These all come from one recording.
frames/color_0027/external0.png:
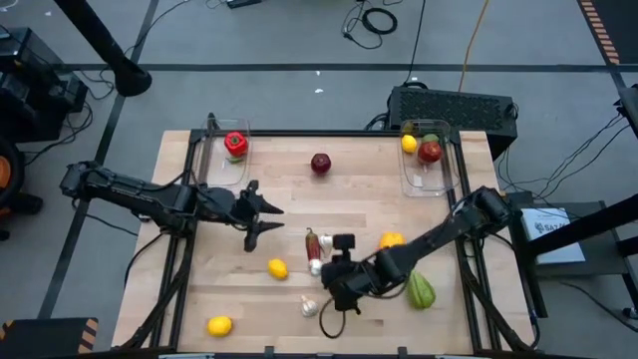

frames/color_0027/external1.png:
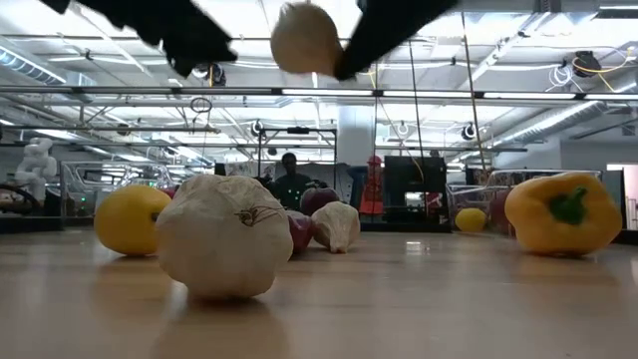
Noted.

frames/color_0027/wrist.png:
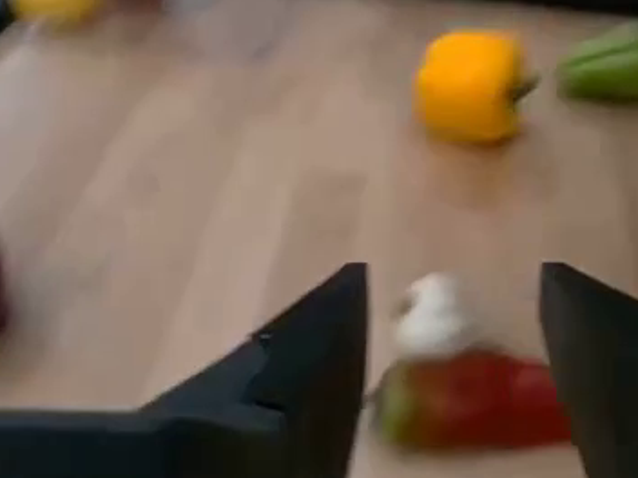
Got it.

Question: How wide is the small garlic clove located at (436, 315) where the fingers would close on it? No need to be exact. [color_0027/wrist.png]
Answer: approximately 4 cm

